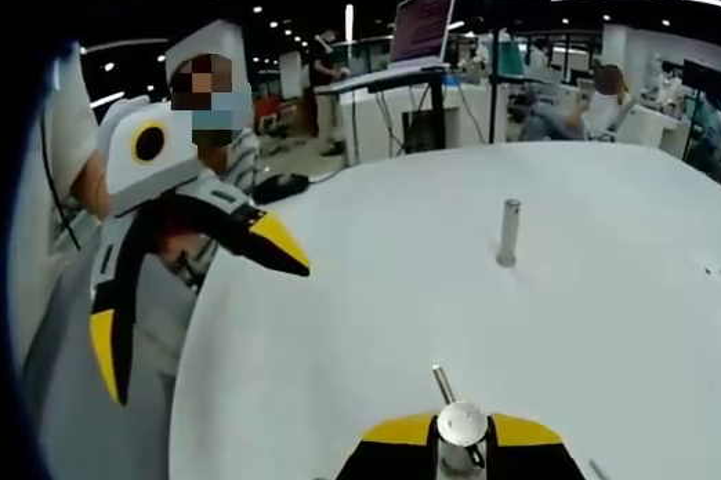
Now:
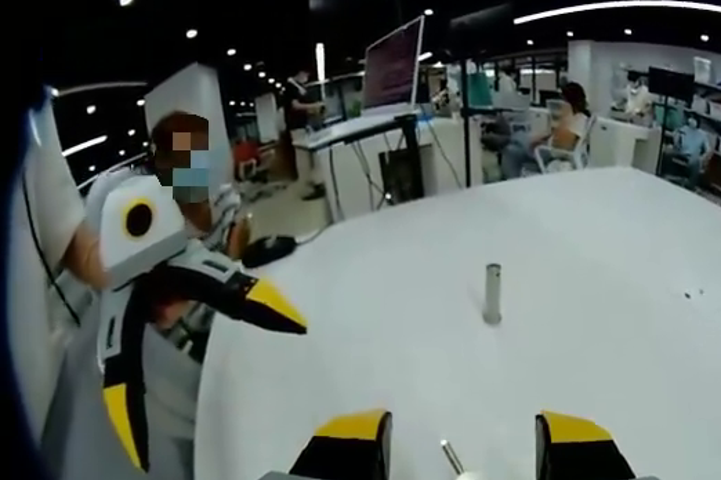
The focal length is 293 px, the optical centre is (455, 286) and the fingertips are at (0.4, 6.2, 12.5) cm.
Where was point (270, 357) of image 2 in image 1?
[268, 291]
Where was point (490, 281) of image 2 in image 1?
[508, 218]
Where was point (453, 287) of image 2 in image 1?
[467, 228]
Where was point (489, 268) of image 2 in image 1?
[508, 203]
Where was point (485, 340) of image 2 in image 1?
[495, 280]
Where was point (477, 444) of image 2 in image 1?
[472, 381]
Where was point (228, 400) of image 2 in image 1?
[219, 335]
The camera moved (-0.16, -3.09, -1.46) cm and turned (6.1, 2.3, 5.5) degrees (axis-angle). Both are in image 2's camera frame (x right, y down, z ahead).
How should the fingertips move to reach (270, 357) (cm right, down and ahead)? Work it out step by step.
Same point in image 1: (268, 291)
Lens distortion: too large to triangulate
Depth by eye ≈ 26.0 cm
Right of the camera ≈ -19.7 cm
Down from the camera ≈ 7.6 cm
From the fingertips = (right, down, depth) - fingertips = (-19.7, 7.6, 26.0) - (0.4, 6.2, 12.5) = (-20.1, 1.4, 13.5) cm
Is that point where the fingertips would close? no
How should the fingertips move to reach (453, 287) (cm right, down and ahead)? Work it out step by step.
Same point in image 1: (467, 228)
Lens distortion: small
Without the rotation = (467, 228) rotated by (-6.1, -2.3, -5.5) degrees = (451, 260)
Parallax in y = 260 - 287 = -27 px
Pixels from centre = 260 - 286 = -26 px
Depth = (focal length × move down - pixels from centre × move ahead) / parallax = (293 × (-3.09) - (-26) × (-1.46)) / (-27) = (-905.37 - 37.96) / (-27) = -943.33 / (-27) = 34.9 cm
Right of the camera = (x - centre x) × depth / focal length = (453 - 455) × 34.9 / 293 = -0.2 cm
Down from the camera = (y - centre y) × depth / focal length = (287 - 286) × 34.9 / 293 = 0.1 cm
From the fingertips = (right, down, depth) - fingertips = (-0.2, 0.1, 34.9) - (0.4, 6.2, 12.5) = (-0.6, -6.1, 22.4) cm
Is that point where the fingertips would close? no
